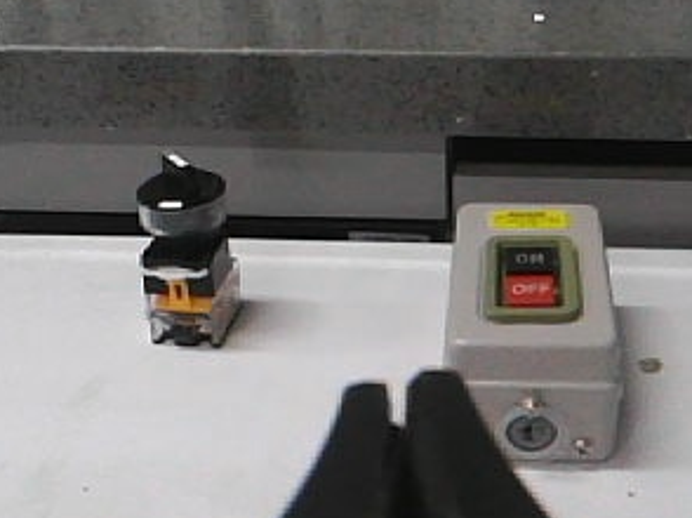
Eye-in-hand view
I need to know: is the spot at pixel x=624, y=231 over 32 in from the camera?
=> nope
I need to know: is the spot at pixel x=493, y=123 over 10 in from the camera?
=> yep
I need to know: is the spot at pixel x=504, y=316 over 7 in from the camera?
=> yep
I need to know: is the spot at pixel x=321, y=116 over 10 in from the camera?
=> yep
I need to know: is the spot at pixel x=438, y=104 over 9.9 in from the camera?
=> yep
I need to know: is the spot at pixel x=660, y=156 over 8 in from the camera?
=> yep
